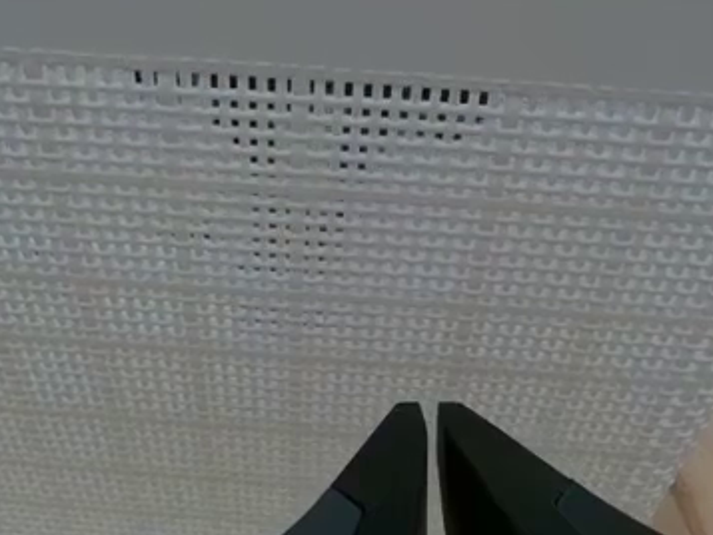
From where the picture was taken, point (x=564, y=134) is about 142 millimetres away.
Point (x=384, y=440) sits 88 millimetres from the camera.
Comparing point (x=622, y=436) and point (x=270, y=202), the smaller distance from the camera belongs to point (x=270, y=202).
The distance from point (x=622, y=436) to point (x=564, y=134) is 97 millimetres.
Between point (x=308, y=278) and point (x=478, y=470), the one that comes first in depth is point (x=478, y=470).
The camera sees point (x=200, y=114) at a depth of 142 millimetres.
